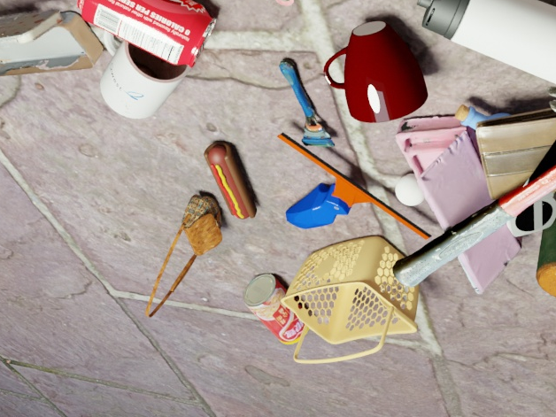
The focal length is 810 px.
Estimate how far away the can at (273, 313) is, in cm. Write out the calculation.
Edges: (250, 281), (301, 333)
Physical span: about 12.5 cm
Apparent span = sqrt((301 - 250)^2 + (333 - 281)^2) = 73 px
Distance = focal length * physical span / apparent span = 810 * 12.5 / 73 = 138.7 cm
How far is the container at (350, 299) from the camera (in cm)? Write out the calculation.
Edges: (282, 299), (418, 299)
Physical span: about 19.9 cm
Apparent span = 418 - 282 = 136 px
Distance = focal length * physical span / apparent span = 810 * 19.9 / 136 = 118.5 cm
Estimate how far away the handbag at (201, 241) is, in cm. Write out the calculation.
Edges: (205, 192), (152, 316)
Physical span: about 20.1 cm
Apparent span = sqrt((205 - 152)^2 + (316 - 192)^2) = 135 px
Distance = focal length * physical span / apparent span = 810 * 20.1 / 135 = 120.6 cm
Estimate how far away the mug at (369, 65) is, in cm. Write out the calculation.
Edges: (354, 28), (413, 112)
Physical span: about 10.9 cm
Apparent span = sqrt((413 - 354)^2 + (112 - 28)^2) = 103 px
Distance = focal length * physical span / apparent span = 810 * 10.9 / 103 = 85.7 cm
